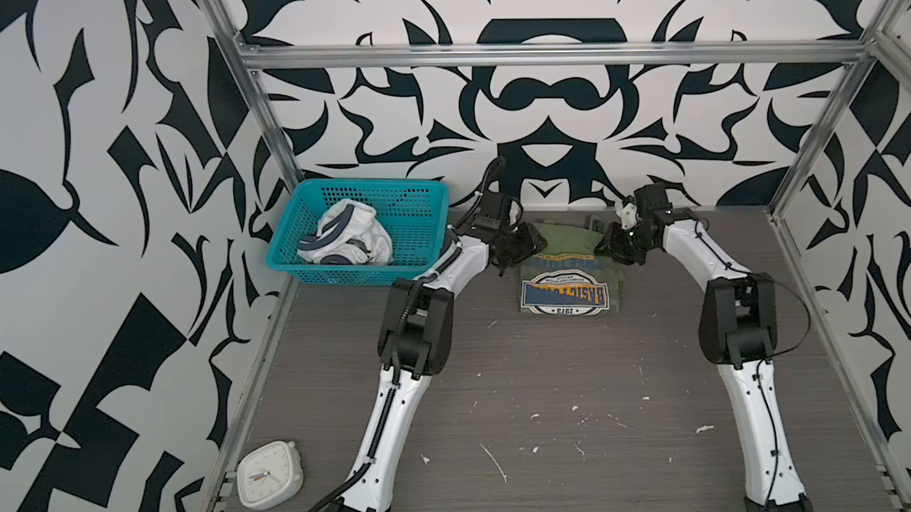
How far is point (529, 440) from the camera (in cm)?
87.5
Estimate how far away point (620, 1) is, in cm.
89.6
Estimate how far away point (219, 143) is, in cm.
92.2
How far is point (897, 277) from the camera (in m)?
0.882
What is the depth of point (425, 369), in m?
0.706
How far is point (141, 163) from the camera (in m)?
0.734
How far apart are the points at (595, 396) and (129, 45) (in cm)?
93.0
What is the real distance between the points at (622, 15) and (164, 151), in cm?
81.4
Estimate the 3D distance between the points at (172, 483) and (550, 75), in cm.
98.2
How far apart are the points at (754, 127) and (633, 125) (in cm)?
27.4
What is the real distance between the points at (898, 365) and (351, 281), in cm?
107.4
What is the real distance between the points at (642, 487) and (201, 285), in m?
0.840
